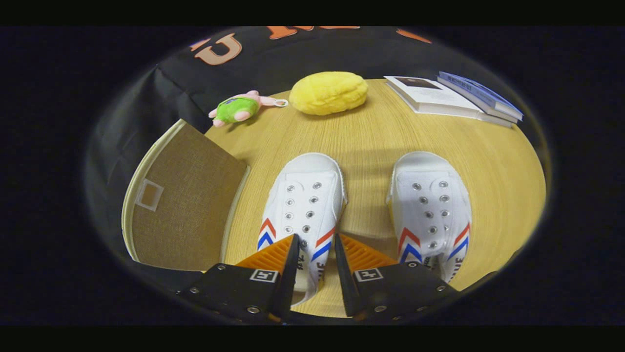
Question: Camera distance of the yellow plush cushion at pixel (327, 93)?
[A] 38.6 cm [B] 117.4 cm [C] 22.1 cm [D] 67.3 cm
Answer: C

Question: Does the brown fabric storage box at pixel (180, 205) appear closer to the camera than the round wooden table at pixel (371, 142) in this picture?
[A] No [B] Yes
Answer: B

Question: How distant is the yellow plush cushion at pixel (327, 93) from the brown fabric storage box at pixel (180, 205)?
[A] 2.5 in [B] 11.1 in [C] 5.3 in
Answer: B

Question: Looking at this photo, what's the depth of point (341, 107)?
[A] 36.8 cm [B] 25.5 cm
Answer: B

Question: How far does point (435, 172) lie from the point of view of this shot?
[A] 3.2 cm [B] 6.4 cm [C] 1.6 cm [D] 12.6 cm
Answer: D

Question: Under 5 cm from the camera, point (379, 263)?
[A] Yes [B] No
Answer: B

